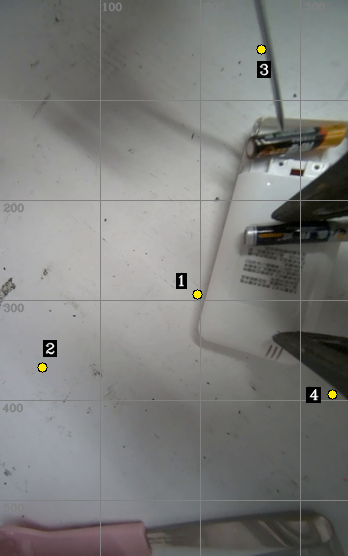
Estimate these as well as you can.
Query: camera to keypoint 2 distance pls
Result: ~0.155 m
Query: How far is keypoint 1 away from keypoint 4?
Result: ~0.089 m
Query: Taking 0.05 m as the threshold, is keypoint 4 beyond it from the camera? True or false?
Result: true
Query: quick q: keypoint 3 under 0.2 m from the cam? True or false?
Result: true
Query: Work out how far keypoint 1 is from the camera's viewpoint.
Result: ~0.124 m
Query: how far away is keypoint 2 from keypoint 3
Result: ~0.255 m
